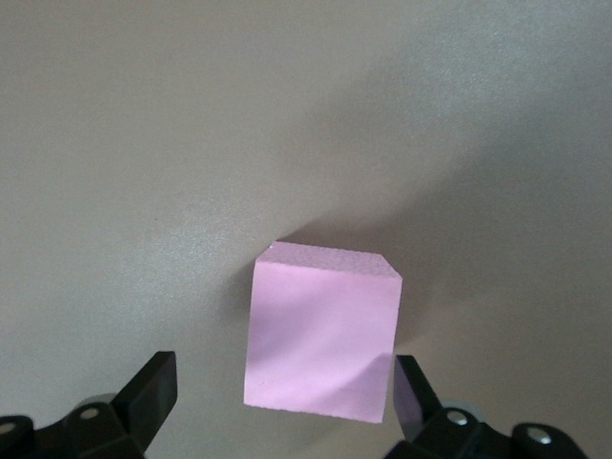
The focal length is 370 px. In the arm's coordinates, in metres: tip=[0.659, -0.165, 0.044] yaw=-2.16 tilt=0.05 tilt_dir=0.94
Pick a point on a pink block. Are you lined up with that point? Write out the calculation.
Pink block: pixel (326, 303)
Spot straight below the gripper: (285, 373)
Offset right in the image ≈ 0.018 m
Offset up in the image ≈ 0.034 m
Image right, in the arm's axes = (cos(yaw), sin(yaw)) = (cos(-2.16), sin(-2.16)) = (-0.556, -0.831)
Image up, in the arm's axes = (-sin(yaw), cos(yaw)) = (0.831, -0.556)
Move = offset right · image right + offset up · image up = 0.018 · (-0.556, -0.831) + 0.034 · (0.831, -0.556) = (0.018, -0.034) m
Goal = tip + move = (0.659, -0.165) + (0.018, -0.034) = (0.677, -0.199) m
Length of the move = √(0.018² + (-0.034)²) = 0.038 m
Lined up (within 0.02 m)? 0.038 ≥ 0.02, so no
